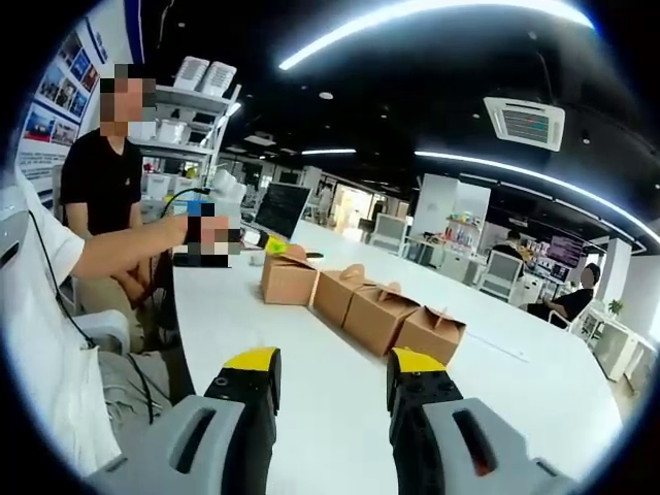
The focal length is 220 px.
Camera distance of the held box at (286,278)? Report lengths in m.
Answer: 0.409 m
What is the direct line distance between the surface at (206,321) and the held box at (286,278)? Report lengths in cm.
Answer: 17.2 cm
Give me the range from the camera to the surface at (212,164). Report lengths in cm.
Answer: 177.4 cm
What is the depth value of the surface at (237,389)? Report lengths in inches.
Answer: 2.6 in
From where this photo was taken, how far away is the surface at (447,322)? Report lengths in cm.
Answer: 31.4 cm
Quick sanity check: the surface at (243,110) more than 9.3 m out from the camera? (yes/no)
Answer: no
